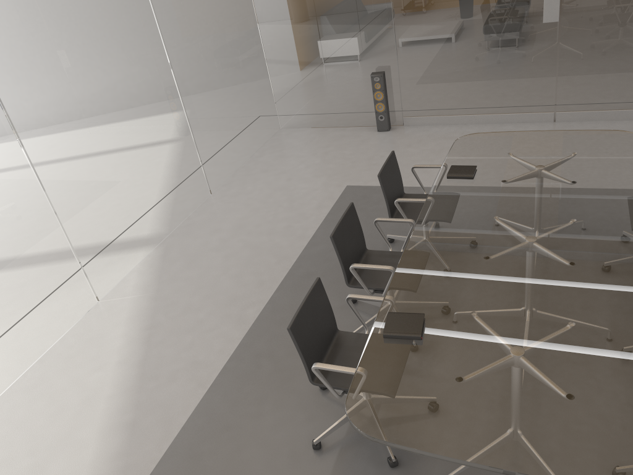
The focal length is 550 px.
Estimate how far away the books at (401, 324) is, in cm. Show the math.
Endpoints: (384, 325), (424, 327)
True span ≈ 19.3 cm
Span in the image = √((424 − 384)² + (327 − 325)²) = 40 px
Distance from the camera = focal length × true span / span in the image = 550 × 19.3 / 40 = 265.4 cm
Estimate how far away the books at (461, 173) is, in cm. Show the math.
Endpoints: (448, 171), (476, 172)
True span ≈ 19.8 cm
Span in the image = √((476 − 448)² + (172 − 171)²) = 28 px
Distance from the camera = focal length × true span / span in the image = 550 × 19.8 / 28 = 388.9 cm
